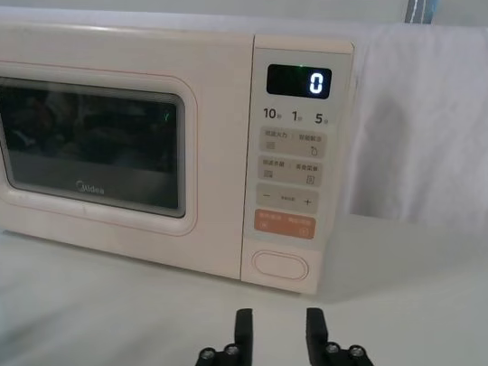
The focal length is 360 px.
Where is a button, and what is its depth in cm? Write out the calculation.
Location: (281, 264)
Edge pixels: (252, 260), (308, 270)
Size in pixels = √((308 - 252)² + (270 - 260)²) = 57 px
Actual size ≈ 5.7 cm
Depth = focal length · actual size / size in pixels = 360 · 5.7 / 57 = 36.0 cm
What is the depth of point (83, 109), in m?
0.355
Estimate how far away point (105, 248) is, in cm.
41.0
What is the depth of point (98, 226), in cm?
40.1
